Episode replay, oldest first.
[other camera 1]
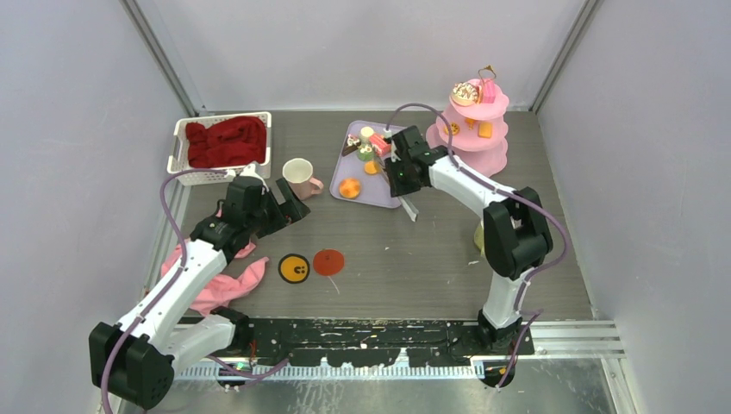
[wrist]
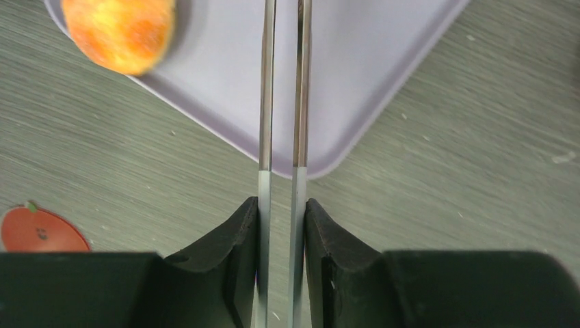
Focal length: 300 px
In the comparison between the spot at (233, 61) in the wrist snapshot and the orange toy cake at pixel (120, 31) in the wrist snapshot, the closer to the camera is the orange toy cake at pixel (120, 31) in the wrist snapshot.
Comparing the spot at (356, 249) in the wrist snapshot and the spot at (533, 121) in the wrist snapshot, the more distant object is the spot at (533, 121) in the wrist snapshot.
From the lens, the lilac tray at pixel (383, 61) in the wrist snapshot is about 18.3 centimetres away.
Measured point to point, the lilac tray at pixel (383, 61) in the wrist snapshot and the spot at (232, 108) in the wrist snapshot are 10.3 centimetres apart.
